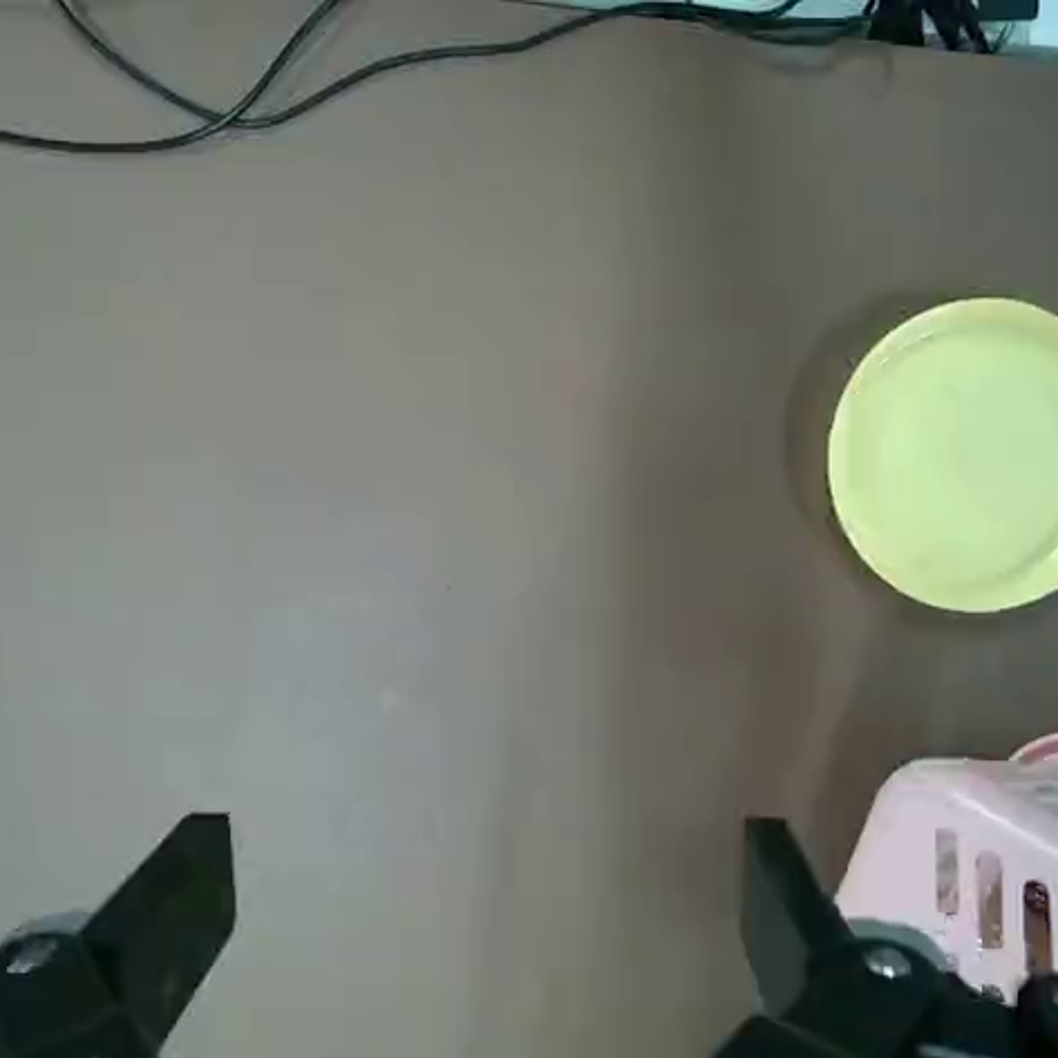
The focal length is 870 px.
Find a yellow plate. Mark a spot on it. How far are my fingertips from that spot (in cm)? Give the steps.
Where the fingertips would meet: at (492, 830), depth ≈ 15.6 cm
Yellow plate: at (983, 455), depth ≈ 52.9 cm
Ahead = object depth - fingertip depth = 52.9 - 15.6 = 37.3 cm
Right of the fingertips ≈ 28.1 cm
Down from the fingertips ≈ -10.8 cm
Straight-line distance = √(ahead² + right² + down²) = √(37.3² + 28.1² + (-10.8)²) = 47.9 cm
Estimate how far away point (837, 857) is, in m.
0.547
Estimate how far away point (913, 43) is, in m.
0.520
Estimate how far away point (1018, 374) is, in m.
0.525
